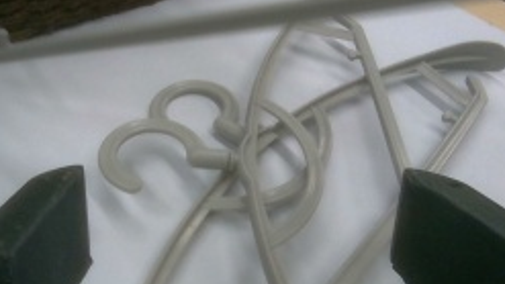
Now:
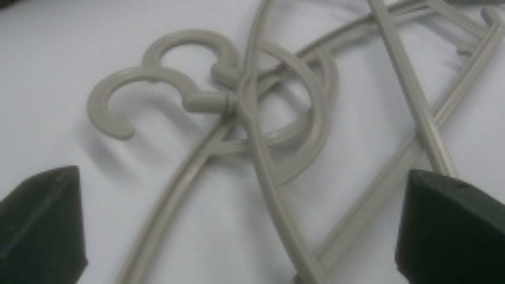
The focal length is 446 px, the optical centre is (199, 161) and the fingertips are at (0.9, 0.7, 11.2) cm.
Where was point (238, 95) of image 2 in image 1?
[239, 150]
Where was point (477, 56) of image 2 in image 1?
[461, 122]
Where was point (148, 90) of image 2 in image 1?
[155, 143]
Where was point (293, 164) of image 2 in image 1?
[288, 224]
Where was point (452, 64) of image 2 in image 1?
[438, 128]
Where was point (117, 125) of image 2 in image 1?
[126, 178]
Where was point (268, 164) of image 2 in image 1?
[264, 223]
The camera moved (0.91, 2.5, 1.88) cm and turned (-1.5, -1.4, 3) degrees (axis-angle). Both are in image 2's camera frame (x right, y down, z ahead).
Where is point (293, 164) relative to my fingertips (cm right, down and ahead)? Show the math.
In image 1: (288, 224)
Lens distortion: small
Without the rotation = (288, 224) rotated by (1.5, 1.4, -3) degrees = (302, 207)
Shift in y = 207 - 164 = 43 px
Pixels from centre = 207 - 161 = 46 px
Depth = (focal length × move down - pixels from centre × move ahead) / shift = (446 × 2.5 - 46 × 1.88) / 43 = (1115 - 86.48) / 43 = 1028.52 / 43 = 23.9 cm
Right of the camera = (x - centre x) × depth / focal length = (293 - 199) × 23.9 / 446 = 5.0 cm
Down from the camera = (y - centre y) × depth / focal length = (164 - 161) × 23.9 / 446 = 0.2 cm
Offset = (right, down, depth) - fingertips = (5.0, 0.2, 23.9) - (0.9, 0.7, 11.2) = (4.1, -0.5, 12.7) cm
Is that point where the fingertips would close? no
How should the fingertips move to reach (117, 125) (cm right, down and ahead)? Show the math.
In image 1: (126, 178)
Lens distortion: small
Without the rotation = (126, 178) rotated by (1.5, 1.4, -3) degrees = (138, 170)
Shift in y = 170 - 125 = 45 px
Pixels from centre = 170 - 161 = 9 px
Depth = (focal length × move down - pixels from centre × move ahead) / shift = (446 × 2.5 - 9 × 1.88) / 45 = (1115 - 16.92) / 45 = 1098.08 / 45 = 24.4 cm
Right of the camera = (x - centre x) × depth / focal length = (117 - 199) × 24.4 / 446 = -4.5 cm
Down from the camera = (y - centre y) × depth / focal length = (125 - 161) × 24.4 / 446 = -2.0 cm
Offset = (right, down, depth) - fingertips = (-4.5, -2.0, 24.4) - (0.9, 0.7, 11.2) = (-5.4, -2.7, 13.2) cm
Is that point where the fingertips would close? no
